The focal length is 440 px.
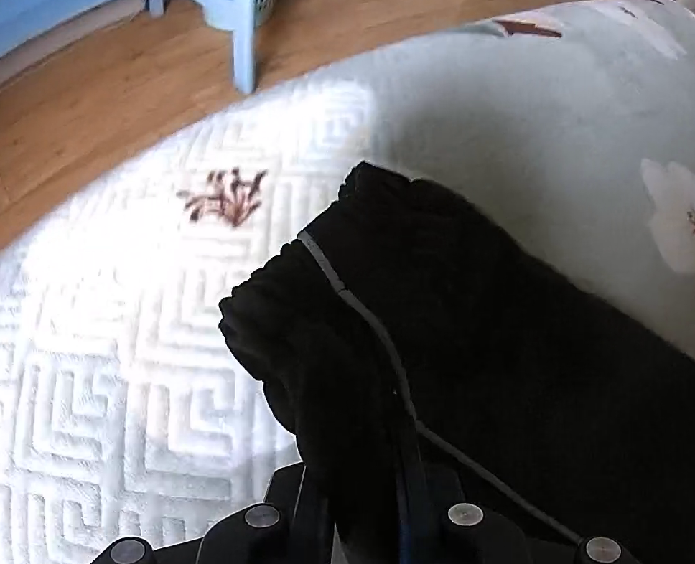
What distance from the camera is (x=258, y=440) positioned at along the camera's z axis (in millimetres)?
130

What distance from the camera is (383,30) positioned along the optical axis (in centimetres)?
117.2

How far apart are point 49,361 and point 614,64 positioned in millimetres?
428

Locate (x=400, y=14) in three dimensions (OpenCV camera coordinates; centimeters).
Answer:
(15.9, -86.4, 123.6)

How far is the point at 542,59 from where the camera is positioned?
26.4 cm

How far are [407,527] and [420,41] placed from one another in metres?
0.255

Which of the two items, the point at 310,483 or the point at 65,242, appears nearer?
the point at 310,483

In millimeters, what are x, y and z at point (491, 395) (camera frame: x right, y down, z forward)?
(47, 37, 136)

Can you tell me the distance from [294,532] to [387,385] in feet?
0.183

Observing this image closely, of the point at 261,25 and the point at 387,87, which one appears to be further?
the point at 261,25

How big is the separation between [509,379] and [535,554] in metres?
0.083

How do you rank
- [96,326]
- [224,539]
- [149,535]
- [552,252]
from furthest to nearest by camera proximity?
1. [552,252]
2. [96,326]
3. [149,535]
4. [224,539]

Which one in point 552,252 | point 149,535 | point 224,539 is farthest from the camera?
point 552,252

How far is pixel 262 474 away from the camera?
125mm

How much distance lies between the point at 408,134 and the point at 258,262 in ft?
0.316

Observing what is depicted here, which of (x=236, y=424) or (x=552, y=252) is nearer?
(x=236, y=424)

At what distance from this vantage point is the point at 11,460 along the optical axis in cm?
10.7

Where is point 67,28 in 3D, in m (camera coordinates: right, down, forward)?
(-0.812, -0.745, 0.938)

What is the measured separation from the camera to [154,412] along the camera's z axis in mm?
126

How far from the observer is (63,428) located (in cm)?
11.7

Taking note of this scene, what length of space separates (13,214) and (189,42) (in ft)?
2.061

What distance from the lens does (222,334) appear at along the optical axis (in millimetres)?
141

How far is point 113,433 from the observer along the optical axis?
12.1 cm
